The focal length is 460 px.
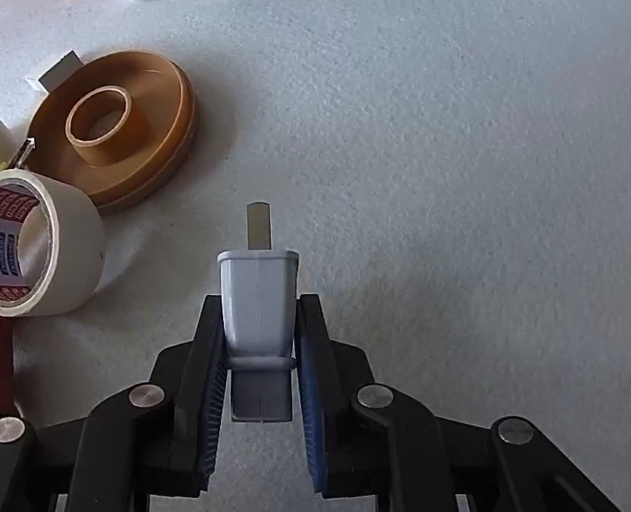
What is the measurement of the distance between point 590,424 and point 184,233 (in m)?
0.161

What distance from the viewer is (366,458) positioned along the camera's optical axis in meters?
0.072

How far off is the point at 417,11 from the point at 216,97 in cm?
11.2

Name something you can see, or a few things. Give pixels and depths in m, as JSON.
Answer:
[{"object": "white plug adapter", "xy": [259, 299], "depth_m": 0.094}]

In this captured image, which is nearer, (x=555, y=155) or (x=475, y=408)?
(x=475, y=408)

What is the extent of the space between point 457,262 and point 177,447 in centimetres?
11.4

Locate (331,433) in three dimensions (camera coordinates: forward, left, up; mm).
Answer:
(74, -3, -30)

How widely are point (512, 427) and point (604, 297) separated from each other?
0.099 m

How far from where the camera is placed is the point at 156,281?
0.158 m

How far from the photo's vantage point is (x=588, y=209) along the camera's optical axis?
156 mm

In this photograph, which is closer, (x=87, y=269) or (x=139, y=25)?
(x=87, y=269)

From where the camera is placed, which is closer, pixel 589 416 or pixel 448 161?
pixel 589 416

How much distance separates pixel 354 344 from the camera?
0.146m

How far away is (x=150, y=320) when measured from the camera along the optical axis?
15.3 centimetres

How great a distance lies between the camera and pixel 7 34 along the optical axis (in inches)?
9.35

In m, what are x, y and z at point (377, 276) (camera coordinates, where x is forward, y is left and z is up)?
(0.154, -0.021, -0.007)

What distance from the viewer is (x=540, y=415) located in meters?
0.131

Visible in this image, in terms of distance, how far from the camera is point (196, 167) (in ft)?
0.579
